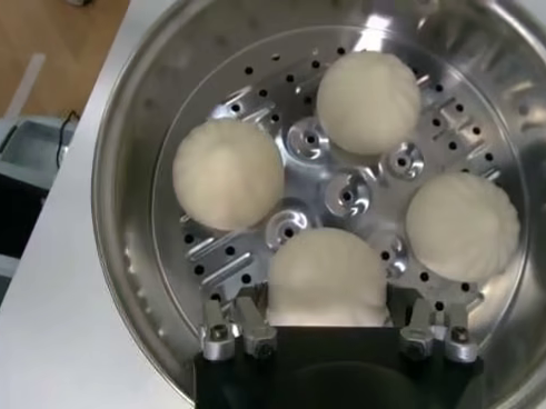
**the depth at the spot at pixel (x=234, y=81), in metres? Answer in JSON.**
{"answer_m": 0.29}

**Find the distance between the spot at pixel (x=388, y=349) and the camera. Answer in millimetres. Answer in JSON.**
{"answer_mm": 150}

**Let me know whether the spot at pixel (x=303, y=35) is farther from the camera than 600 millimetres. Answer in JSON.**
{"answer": false}

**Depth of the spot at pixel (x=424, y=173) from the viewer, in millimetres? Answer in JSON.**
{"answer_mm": 270}

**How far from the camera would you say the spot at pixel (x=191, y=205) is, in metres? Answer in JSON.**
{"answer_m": 0.24}

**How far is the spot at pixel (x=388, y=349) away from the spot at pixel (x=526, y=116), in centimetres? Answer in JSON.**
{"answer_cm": 20}

